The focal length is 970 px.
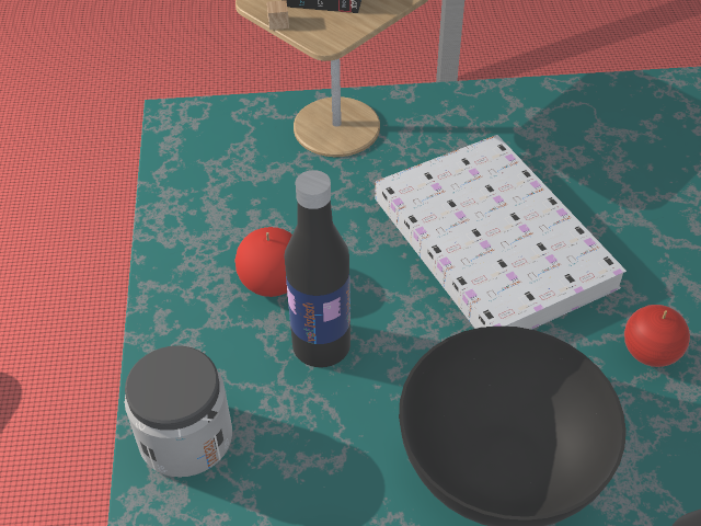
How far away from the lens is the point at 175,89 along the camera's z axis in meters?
2.318

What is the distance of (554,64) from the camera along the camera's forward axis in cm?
236.9

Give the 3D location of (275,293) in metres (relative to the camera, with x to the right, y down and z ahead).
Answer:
(-0.078, 0.031, 1.013)

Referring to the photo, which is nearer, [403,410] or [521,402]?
[403,410]

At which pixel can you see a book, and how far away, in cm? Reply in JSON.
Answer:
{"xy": [497, 237], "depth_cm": 105.6}

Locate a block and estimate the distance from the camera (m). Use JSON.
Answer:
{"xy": [277, 14], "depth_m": 1.019}

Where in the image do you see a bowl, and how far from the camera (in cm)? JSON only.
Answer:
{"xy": [510, 426], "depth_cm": 92.9}

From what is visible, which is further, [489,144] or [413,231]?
[489,144]

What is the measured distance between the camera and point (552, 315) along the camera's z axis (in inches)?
39.96

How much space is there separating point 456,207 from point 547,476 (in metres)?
0.328

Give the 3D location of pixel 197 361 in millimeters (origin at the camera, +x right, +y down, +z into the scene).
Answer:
(-137, 88, 872)

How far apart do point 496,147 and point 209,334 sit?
0.408 m

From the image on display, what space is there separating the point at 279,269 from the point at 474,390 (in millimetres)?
233

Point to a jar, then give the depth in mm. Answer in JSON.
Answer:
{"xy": [179, 411], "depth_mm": 837}

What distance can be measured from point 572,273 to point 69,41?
1801 millimetres

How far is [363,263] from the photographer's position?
1072mm

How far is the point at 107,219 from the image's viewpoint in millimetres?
2039

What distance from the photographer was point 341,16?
1.046 meters

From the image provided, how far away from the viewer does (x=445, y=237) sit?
105.7 centimetres

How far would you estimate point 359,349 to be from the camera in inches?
39.21
